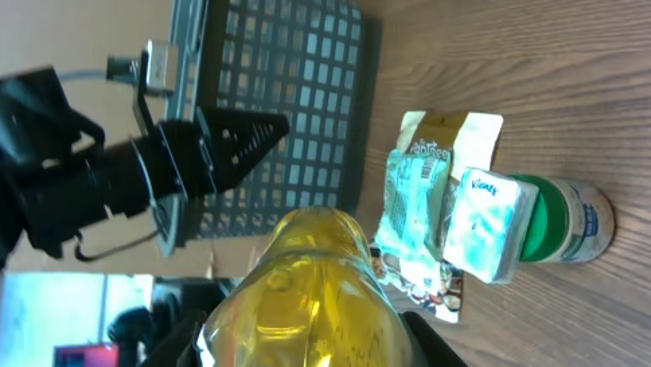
<question>What's the distance from my viewpoint to pixel (221, 123)? Give it in inches. Format: JSON</question>
<answer>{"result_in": 13.1}</answer>
<question>Which is the more distant of pixel (197, 257) and pixel (77, 137)? Format: JSON</question>
<answer>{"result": "pixel (197, 257)"}</answer>
<question>Determine whether pixel (336, 190) or pixel (226, 114) is closer to the camera. Format: JSON</question>
<answer>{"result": "pixel (226, 114)"}</answer>
<question>Let me know the depth of pixel (470, 194). Give it in inches. Format: JSON</question>
<answer>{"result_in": 13.1}</answer>
<question>does pixel (506, 114) sit further than 35 inches away from the lens
Format: JSON</question>
<answer>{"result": false}</answer>
